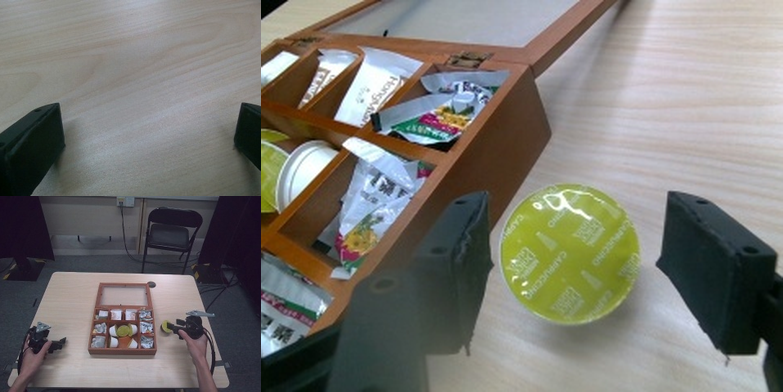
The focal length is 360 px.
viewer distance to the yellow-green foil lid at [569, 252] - 132 millimeters
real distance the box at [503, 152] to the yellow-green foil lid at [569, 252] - 72 millimeters
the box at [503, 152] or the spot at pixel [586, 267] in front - the spot at pixel [586, 267]
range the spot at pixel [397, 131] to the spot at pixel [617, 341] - 144 millimeters
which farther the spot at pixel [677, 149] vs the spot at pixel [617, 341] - the spot at pixel [677, 149]
